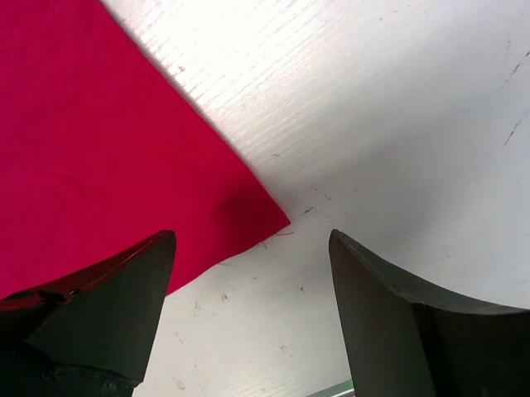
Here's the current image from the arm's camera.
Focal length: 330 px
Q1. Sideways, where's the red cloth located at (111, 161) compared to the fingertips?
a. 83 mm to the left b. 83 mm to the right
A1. a. 83 mm to the left

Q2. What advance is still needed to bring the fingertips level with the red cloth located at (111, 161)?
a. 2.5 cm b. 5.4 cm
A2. b. 5.4 cm

